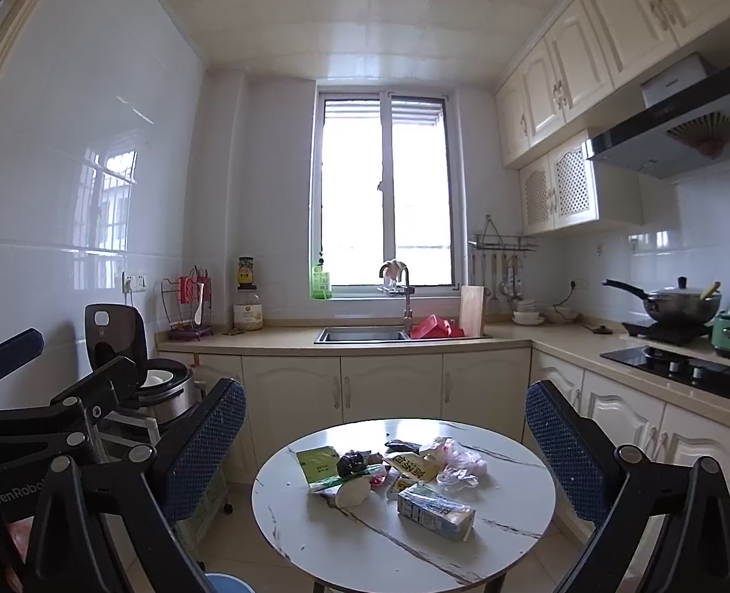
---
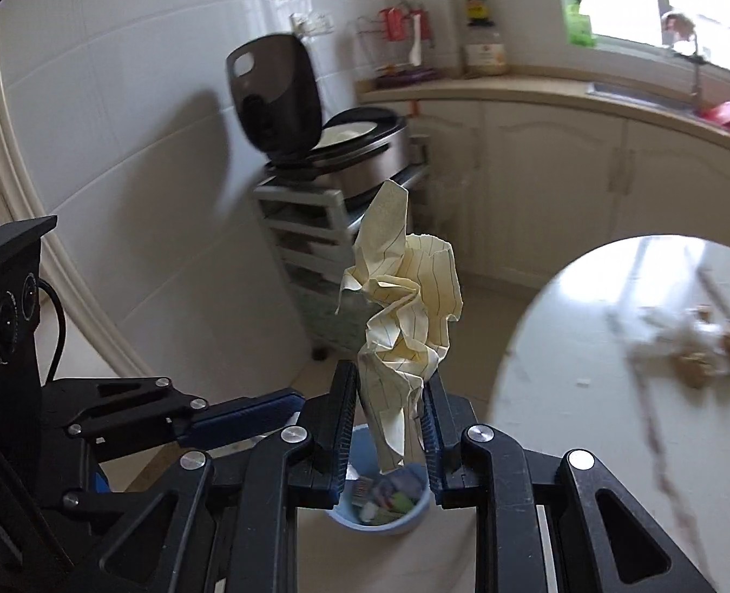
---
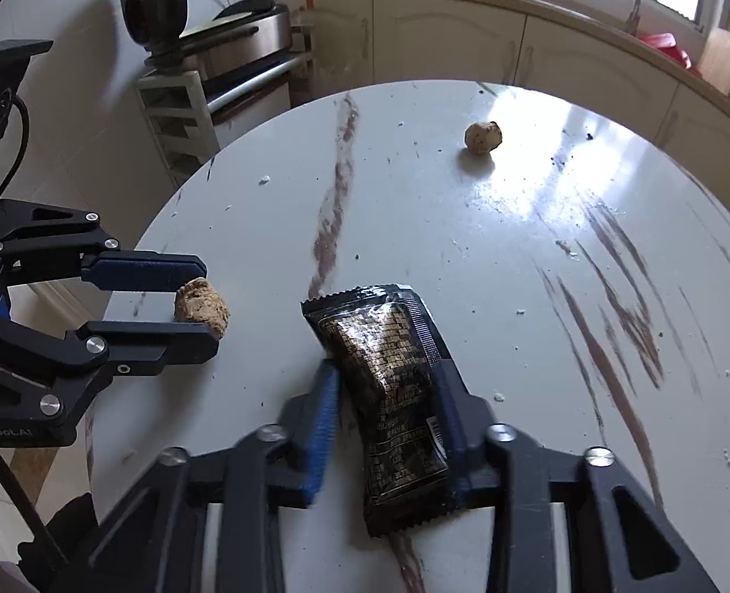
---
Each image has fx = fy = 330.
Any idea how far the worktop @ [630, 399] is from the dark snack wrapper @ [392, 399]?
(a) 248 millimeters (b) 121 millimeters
b
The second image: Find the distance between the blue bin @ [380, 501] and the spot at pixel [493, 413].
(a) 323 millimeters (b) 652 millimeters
b
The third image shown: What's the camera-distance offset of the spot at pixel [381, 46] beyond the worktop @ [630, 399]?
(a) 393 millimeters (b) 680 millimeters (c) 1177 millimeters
b
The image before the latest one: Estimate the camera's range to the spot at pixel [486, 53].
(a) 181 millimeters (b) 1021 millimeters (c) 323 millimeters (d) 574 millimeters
b
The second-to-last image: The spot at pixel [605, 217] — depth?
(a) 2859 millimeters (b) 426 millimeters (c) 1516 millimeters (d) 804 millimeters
d
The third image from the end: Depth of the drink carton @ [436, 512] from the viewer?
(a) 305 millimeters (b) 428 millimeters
b
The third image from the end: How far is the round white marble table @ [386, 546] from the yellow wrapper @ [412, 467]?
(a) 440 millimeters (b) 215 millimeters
b
